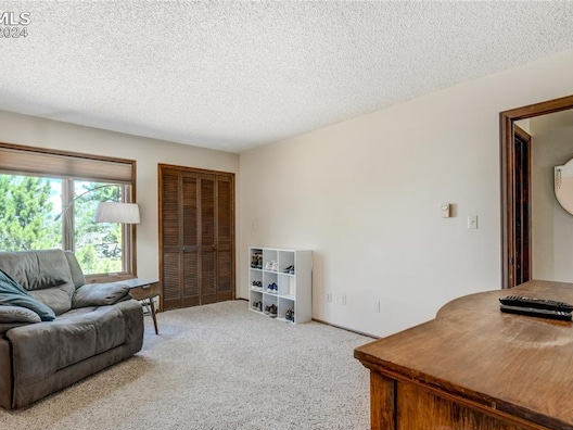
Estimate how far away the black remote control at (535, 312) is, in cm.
129.6
